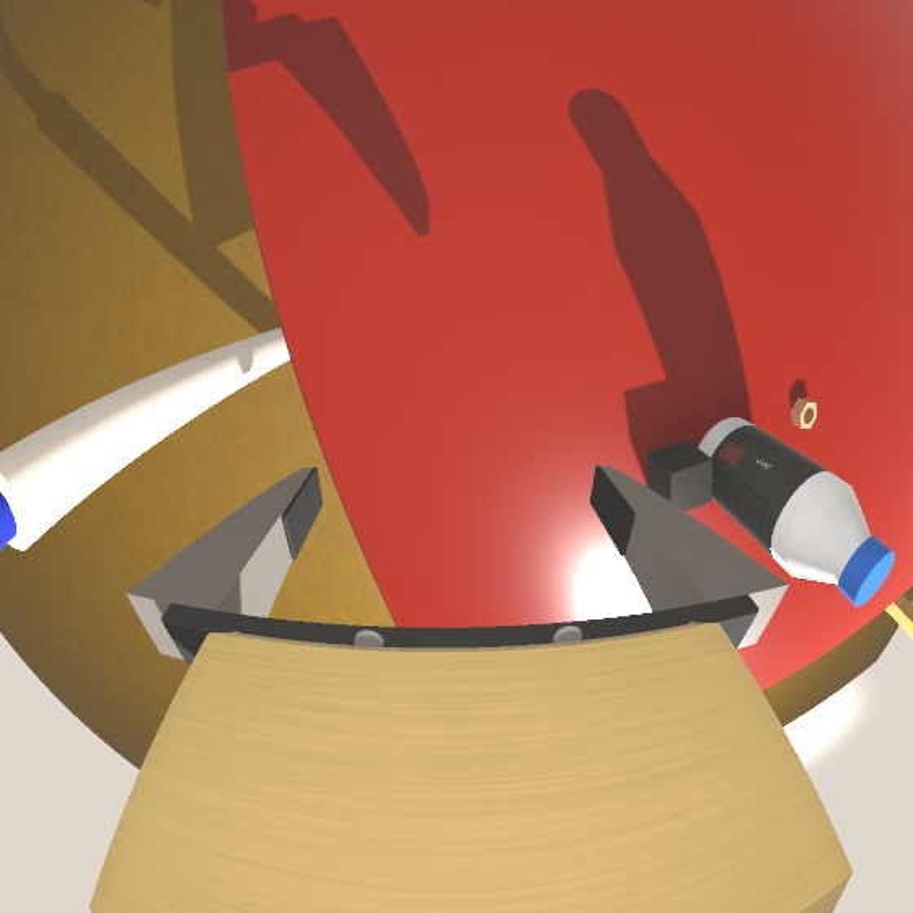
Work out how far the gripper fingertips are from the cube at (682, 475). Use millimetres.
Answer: 133
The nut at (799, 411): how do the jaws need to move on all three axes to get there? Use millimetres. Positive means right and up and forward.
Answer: [237, 11, 71]
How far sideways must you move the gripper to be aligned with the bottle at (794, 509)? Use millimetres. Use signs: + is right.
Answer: 156
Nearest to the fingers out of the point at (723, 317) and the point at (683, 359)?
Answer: point at (683, 359)
